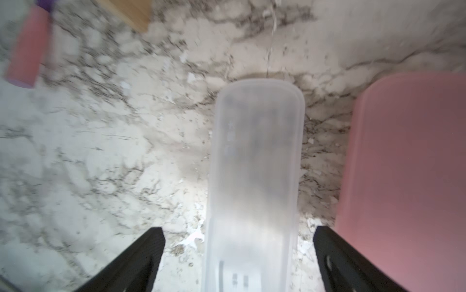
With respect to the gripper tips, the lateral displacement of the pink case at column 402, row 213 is 123 millimetres to the right.
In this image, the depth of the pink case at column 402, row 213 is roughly 120 millimetres.
